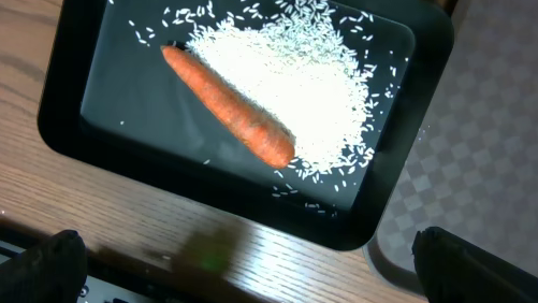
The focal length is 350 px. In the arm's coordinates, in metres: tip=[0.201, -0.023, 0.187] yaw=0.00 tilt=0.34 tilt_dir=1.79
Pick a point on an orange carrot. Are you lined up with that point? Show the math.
Orange carrot: pixel (256, 129)
Where the gripper would land: (262, 140)
Error right in the picture ≈ -0.006 m
Error up in the picture ≈ 0.008 m
Picture right, in the arm's axes = (cos(yaw), sin(yaw)) = (cos(0.00), sin(0.00)) = (1.000, 0.000)
Picture up, in the arm's axes = (-sin(yaw), cos(yaw)) = (0.000, 1.000)
Move = error right * picture right + error up * picture up = -0.006 * (1.000, 0.000) + 0.008 * (0.000, 1.000) = (-0.006, 0.008) m
Target = tip + move = (0.201, -0.023) + (-0.006, 0.008) = (0.195, -0.015) m
Length of the move = sqrt((-0.006)^2 + 0.008^2) = 0.010 m
Lined up (within 0.02 m)? 0.010 < 0.02, so yes
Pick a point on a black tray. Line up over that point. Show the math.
Black tray: pixel (110, 90)
Where the gripper would land: (262, 140)
Error right in the picture ≈ -0.133 m
Error up in the picture ≈ 0.035 m
Picture right, in the arm's axes = (cos(yaw), sin(yaw)) = (cos(0.00), sin(0.00)) = (1.000, 0.000)
Picture up, in the arm's axes = (-sin(yaw), cos(yaw)) = (0.000, 1.000)
Move = error right * picture right + error up * picture up = -0.133 * (1.000, 0.000) + 0.035 * (0.000, 1.000) = (-0.133, 0.035) m
Target = tip + move = (0.201, -0.023) + (-0.133, 0.035) = (0.068, 0.012) m
Length of the move = sqrt((-0.133)^2 + 0.035^2) = 0.138 m
Lined up before moving (within 0.02 m)? 0.138 >= 0.02, so no
